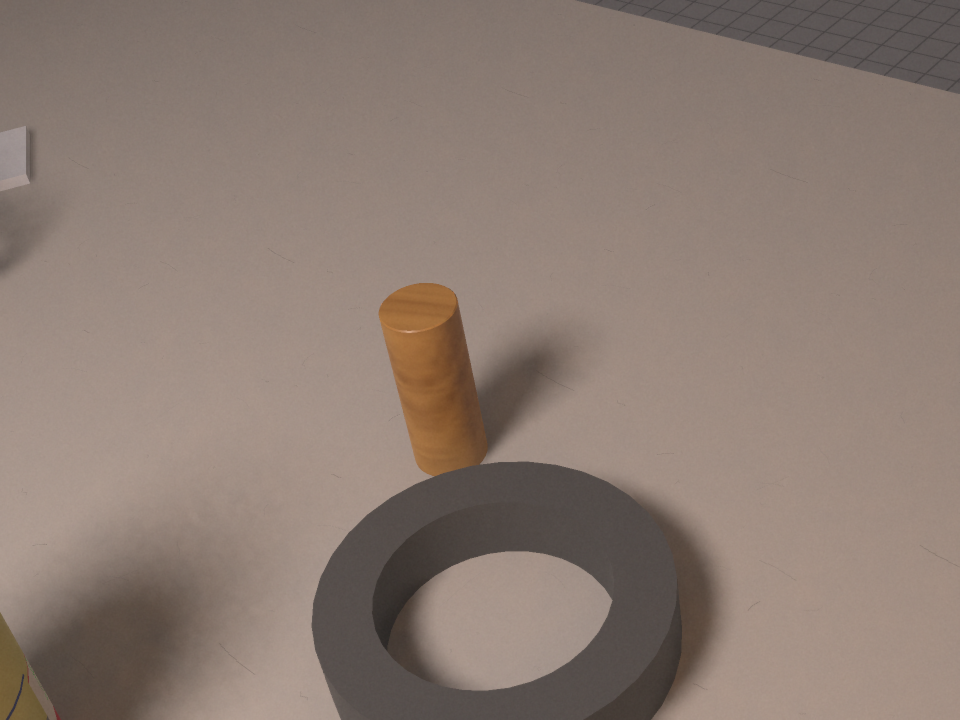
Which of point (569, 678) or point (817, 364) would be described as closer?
point (569, 678)

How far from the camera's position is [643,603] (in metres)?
0.424

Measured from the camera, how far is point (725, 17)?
2.041 meters

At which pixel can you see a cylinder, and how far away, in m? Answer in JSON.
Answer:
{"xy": [434, 377], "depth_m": 0.483}

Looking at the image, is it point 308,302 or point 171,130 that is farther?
point 171,130

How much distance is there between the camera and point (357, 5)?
838 mm

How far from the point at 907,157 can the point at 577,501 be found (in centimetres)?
26.7

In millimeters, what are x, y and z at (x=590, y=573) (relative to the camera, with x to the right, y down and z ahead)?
(37, 71, 467)

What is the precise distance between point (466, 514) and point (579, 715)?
0.093m

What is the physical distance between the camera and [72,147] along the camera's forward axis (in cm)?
75.5

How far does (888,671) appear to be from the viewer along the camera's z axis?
0.420 meters

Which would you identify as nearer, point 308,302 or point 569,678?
point 569,678

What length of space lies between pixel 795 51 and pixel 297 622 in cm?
162.7

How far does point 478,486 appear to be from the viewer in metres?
0.473

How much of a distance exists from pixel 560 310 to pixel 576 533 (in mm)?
143

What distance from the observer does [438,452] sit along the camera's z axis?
50.5 cm

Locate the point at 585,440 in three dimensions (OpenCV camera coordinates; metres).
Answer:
(0.039, 0.030, 0.518)

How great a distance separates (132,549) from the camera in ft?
1.675
